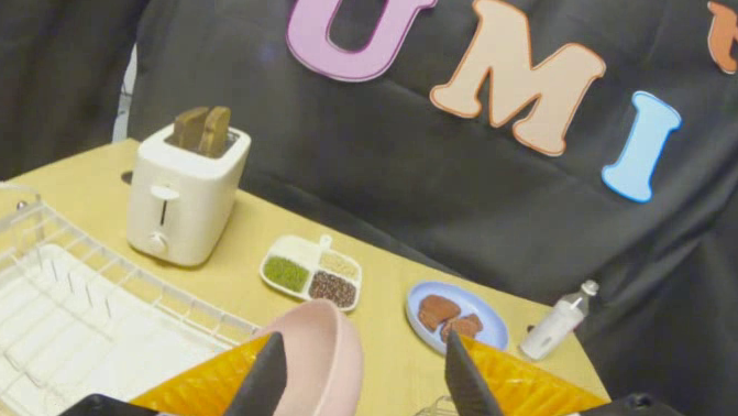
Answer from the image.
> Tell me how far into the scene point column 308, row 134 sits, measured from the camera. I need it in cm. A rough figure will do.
80 cm
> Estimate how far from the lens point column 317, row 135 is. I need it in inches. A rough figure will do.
31 in
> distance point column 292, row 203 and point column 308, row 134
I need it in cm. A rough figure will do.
20 cm
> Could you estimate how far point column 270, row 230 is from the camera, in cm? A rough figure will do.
64 cm
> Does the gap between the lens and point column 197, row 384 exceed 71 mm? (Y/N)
Y
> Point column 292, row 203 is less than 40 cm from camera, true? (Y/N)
N
